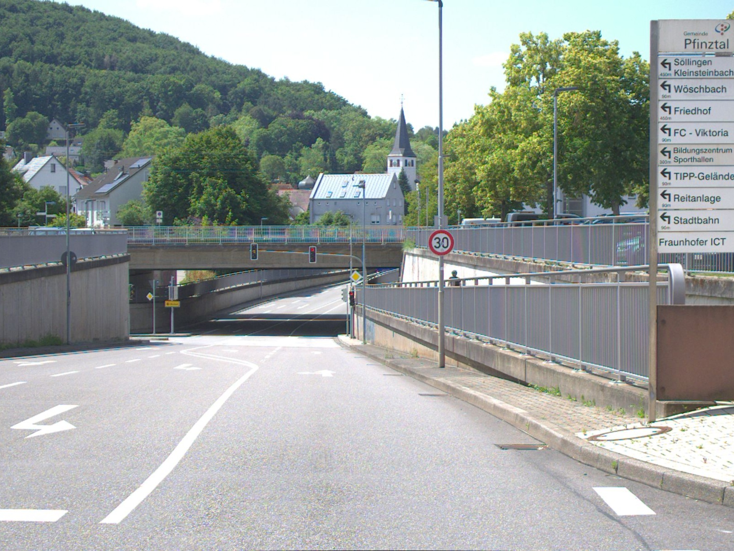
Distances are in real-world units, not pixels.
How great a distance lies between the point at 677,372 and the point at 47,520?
6.87 metres

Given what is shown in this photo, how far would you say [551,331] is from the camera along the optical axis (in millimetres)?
23665

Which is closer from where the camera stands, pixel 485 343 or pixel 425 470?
pixel 425 470

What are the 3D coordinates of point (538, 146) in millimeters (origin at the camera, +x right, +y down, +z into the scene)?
(6693, -4997, 61252)

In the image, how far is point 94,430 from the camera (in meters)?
16.1

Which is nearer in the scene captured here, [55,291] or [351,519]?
[351,519]

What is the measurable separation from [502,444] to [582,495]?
395 centimetres

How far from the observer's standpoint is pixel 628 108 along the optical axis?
155 ft

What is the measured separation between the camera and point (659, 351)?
641 inches

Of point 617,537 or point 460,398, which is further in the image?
point 460,398

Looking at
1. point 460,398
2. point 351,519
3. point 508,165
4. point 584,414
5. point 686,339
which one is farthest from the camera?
point 508,165

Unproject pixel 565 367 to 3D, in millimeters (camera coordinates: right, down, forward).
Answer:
(2731, 1250, 21569)

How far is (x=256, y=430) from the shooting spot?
1660 centimetres

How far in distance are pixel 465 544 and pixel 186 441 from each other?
6.48 meters

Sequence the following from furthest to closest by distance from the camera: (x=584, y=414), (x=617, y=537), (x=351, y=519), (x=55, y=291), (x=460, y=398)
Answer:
(x=55, y=291)
(x=460, y=398)
(x=584, y=414)
(x=351, y=519)
(x=617, y=537)

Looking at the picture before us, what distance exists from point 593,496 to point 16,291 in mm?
38644

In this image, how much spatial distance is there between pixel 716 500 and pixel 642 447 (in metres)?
2.46

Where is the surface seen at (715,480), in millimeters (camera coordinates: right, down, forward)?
(2474, 1445, 11162)

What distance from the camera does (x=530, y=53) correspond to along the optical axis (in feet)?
214

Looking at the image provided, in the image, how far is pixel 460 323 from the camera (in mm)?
38238

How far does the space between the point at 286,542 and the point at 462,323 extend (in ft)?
96.1

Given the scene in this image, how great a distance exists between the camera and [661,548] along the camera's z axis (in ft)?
30.1

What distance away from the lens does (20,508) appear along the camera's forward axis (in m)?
10.3
